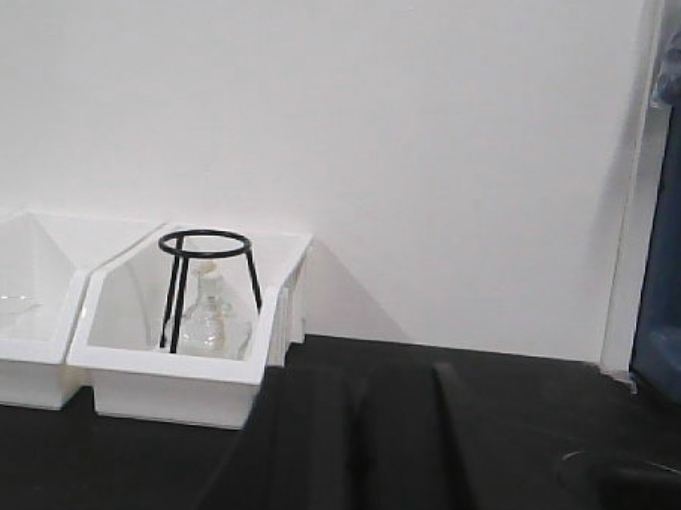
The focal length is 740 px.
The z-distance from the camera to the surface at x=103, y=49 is 74.5 centimeters.
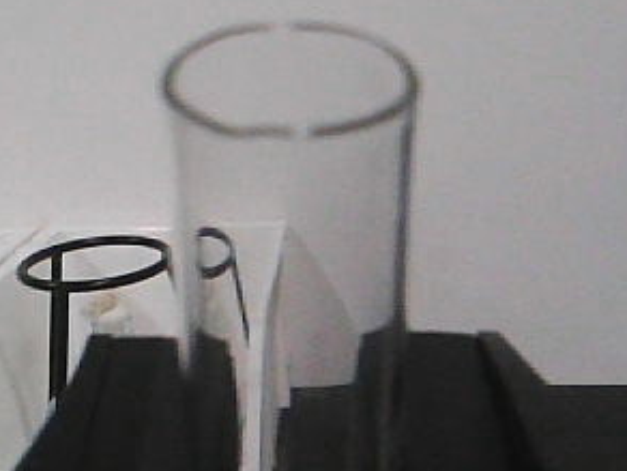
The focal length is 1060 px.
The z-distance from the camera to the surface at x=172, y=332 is 56.9 centimeters.
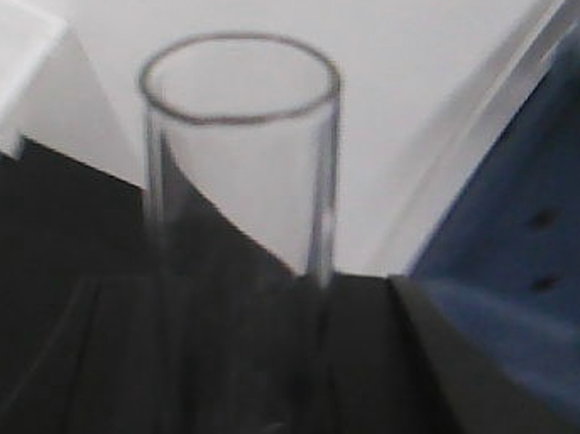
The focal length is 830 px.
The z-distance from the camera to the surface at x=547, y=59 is 55.2 centimeters.
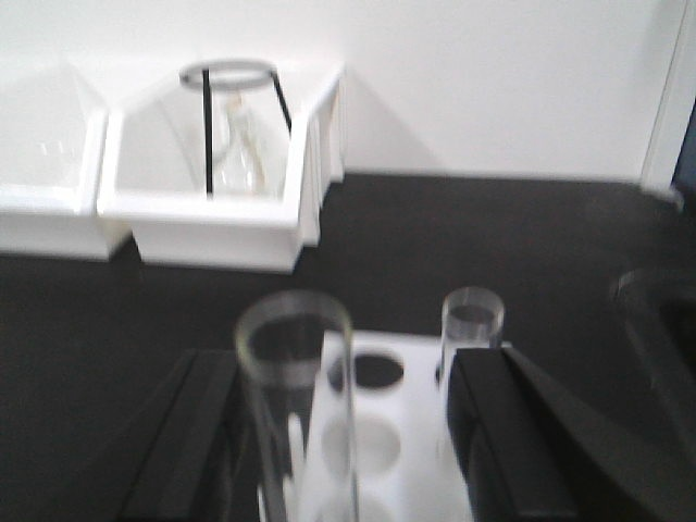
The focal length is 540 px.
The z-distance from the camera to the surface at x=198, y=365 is 10.3 centimeters.
